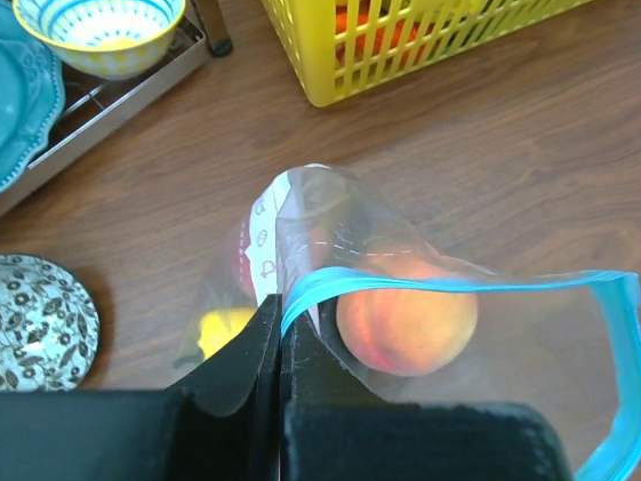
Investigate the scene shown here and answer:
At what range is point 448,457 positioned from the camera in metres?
0.033

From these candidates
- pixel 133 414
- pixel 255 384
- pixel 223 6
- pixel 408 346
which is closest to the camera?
pixel 133 414

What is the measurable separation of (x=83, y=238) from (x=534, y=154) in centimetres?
39.7

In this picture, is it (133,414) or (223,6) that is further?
(223,6)

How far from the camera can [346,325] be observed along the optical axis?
0.862ft

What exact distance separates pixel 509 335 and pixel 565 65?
25.5cm

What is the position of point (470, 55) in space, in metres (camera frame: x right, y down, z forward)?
(0.139, -0.172, 0.412)

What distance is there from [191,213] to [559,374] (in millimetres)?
327

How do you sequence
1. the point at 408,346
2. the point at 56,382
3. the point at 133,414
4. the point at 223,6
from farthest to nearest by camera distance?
the point at 223,6, the point at 56,382, the point at 408,346, the point at 133,414

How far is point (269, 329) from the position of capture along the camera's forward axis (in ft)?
0.374

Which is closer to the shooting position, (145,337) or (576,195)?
(145,337)

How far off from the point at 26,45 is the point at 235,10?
0.183m

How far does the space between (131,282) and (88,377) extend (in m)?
0.081

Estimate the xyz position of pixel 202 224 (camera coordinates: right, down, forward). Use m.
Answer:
(-0.100, -0.014, 0.377)

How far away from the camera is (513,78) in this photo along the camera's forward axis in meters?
0.408

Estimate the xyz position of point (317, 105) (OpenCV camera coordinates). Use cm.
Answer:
(-0.3, -11.7, 38.4)

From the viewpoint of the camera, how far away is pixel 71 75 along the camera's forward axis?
0.371 meters

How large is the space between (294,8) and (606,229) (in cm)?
31.3

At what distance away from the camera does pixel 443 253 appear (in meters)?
0.372

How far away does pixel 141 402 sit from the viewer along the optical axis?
1.33 inches

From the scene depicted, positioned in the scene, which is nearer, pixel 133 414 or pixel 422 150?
pixel 133 414

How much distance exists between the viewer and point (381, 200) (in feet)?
1.248

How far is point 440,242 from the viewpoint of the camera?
1.231 ft
